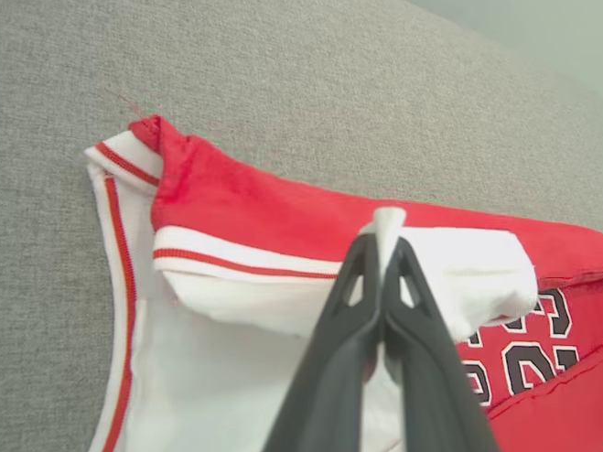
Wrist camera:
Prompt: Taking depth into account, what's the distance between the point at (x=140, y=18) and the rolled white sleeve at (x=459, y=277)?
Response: 0.217 m.

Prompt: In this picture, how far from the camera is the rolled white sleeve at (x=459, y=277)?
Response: 0.158 m.

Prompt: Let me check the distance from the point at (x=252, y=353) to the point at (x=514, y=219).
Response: 0.216 m.

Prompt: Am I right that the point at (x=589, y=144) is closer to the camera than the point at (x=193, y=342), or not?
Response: No.

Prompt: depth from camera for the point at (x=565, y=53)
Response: 0.933 m.

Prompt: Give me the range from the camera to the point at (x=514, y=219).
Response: 0.307 m.

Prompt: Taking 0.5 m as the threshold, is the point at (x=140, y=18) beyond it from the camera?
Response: No.

